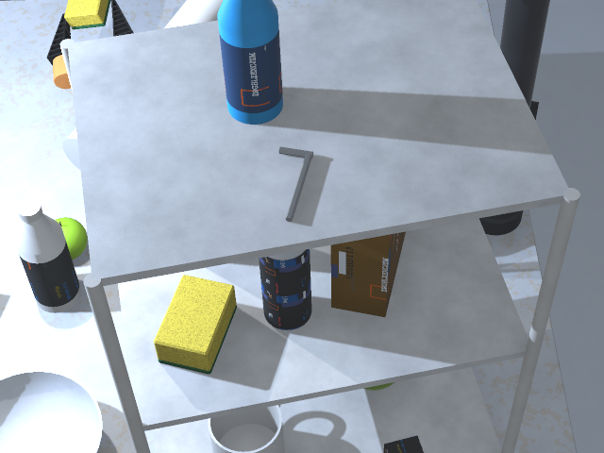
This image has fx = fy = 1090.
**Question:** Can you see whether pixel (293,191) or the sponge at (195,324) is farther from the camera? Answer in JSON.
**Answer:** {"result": "sponge at (195,324)"}

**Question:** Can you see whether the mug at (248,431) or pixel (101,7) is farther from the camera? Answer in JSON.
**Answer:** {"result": "pixel (101,7)"}

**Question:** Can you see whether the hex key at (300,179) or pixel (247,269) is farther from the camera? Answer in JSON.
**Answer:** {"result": "pixel (247,269)"}

